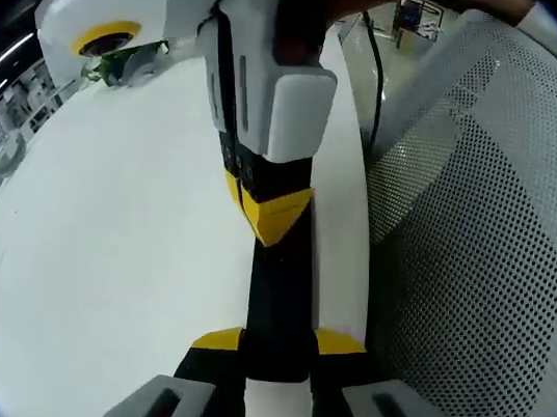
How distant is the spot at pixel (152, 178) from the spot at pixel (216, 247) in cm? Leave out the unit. 11.3
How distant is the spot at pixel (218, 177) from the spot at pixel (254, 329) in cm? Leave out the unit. 13.7
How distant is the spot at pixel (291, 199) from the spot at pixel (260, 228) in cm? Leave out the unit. 2.3
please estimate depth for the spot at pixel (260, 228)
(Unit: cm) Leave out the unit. 10.9
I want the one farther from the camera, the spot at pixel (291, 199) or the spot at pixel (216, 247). spot at pixel (216, 247)
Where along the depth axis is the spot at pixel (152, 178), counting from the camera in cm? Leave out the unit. 20.1
